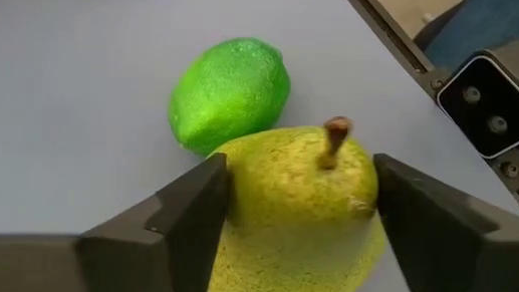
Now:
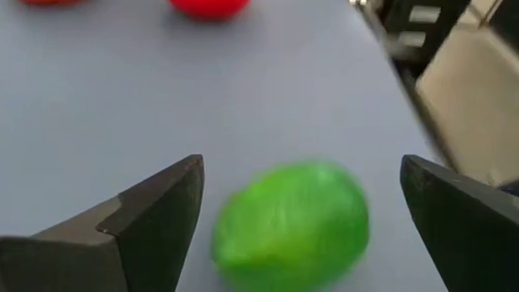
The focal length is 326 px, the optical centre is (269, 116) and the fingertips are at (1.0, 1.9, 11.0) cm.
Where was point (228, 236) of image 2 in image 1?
[179, 119]
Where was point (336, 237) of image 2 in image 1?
[263, 89]
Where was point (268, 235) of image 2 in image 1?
[207, 106]
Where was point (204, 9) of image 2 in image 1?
out of view
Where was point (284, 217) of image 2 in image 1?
[215, 88]
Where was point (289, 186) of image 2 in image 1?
[214, 65]
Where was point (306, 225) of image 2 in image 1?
[236, 88]
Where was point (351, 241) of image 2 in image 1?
[277, 88]
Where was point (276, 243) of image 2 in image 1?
[214, 110]
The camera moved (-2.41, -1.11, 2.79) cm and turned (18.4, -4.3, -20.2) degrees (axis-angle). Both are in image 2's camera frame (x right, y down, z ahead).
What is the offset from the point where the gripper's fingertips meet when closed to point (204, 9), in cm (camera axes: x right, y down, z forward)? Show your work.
In image 1: out of view, so can't triangulate
Depth by eye ≈ 24.7 cm
Right of the camera = (x - centre x) × depth / focal length = (204 - 269) × 24.7 / 326 = -4.9 cm
Down from the camera = (y - centre y) × depth / focal length = (9 - 116) × 24.7 / 326 = -8.1 cm
Offset = (right, down, depth) - fingertips = (-4.9, -8.1, 24.7) - (1.0, 1.9, 11.0) = (-5.9, -10.0, 13.7) cm
Between the fingers? no
